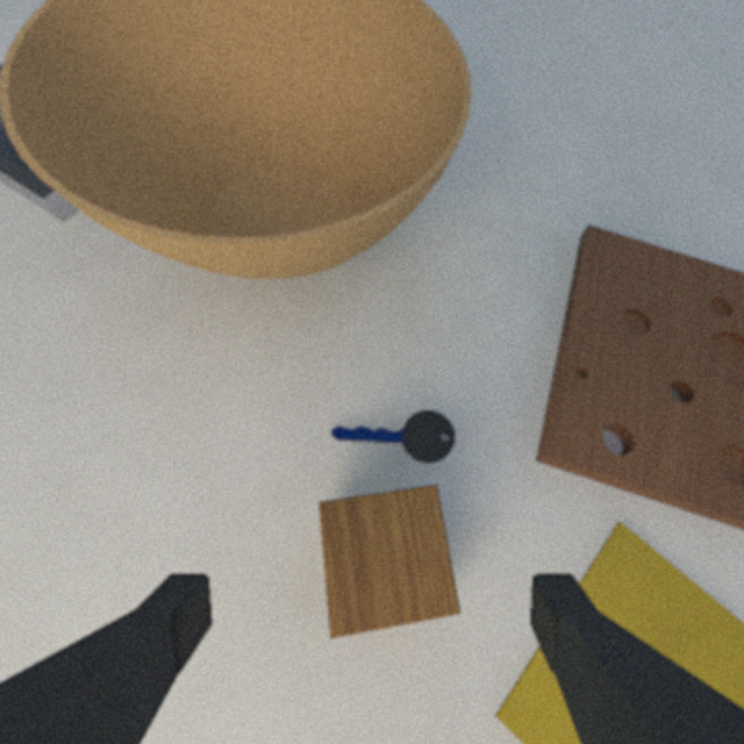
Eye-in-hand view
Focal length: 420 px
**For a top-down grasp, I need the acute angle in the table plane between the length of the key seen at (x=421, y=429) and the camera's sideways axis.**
12 deg

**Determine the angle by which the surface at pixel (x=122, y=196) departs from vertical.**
32 deg

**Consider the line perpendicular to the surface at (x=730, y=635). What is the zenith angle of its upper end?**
0 deg

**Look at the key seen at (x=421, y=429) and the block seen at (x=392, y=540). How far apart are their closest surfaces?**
16mm

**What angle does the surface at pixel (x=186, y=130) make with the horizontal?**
53 deg

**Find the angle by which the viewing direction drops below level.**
66 deg

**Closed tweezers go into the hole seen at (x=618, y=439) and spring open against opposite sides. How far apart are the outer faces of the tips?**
15mm

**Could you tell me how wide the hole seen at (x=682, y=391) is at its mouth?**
12mm

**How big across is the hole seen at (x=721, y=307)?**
12mm

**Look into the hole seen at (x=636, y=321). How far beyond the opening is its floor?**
4mm

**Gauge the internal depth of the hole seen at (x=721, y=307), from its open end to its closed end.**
3mm

